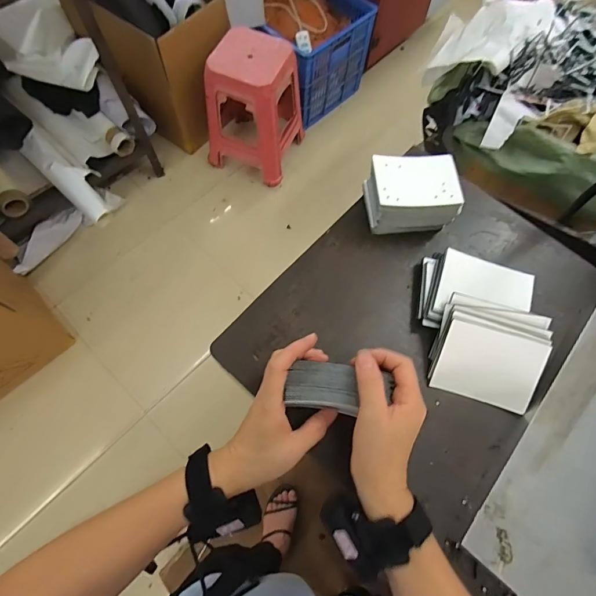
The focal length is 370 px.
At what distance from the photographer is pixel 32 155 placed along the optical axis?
1.359 metres

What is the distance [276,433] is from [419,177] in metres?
0.344

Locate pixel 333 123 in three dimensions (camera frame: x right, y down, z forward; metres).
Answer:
(0.173, -0.864, 1.819)

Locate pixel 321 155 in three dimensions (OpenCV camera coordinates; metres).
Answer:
(0.113, -0.688, 1.771)

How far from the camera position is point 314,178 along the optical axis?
175.7 centimetres

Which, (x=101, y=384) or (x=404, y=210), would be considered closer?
(x=404, y=210)

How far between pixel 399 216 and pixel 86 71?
5.059 ft

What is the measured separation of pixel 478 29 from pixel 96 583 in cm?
125.8

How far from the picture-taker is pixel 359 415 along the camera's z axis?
0.321m

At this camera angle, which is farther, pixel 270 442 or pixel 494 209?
pixel 494 209

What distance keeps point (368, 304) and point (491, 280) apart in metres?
0.149

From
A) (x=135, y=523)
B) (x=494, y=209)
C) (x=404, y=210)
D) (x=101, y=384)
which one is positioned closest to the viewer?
(x=135, y=523)

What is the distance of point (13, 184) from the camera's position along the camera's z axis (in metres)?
1.503

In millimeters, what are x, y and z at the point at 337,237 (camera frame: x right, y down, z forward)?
(52, -80, 492)

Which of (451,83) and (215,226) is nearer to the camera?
(451,83)

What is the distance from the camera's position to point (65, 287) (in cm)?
150.4

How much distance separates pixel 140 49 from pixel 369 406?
1.568m

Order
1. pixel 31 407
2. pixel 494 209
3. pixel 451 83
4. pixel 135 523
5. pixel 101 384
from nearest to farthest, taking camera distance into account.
1. pixel 135 523
2. pixel 494 209
3. pixel 451 83
4. pixel 31 407
5. pixel 101 384

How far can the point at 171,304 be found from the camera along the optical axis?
5.249 feet

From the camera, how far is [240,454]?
0.332m

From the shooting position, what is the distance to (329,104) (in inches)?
72.53

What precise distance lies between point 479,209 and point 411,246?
107 mm

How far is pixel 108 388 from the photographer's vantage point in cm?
154.4
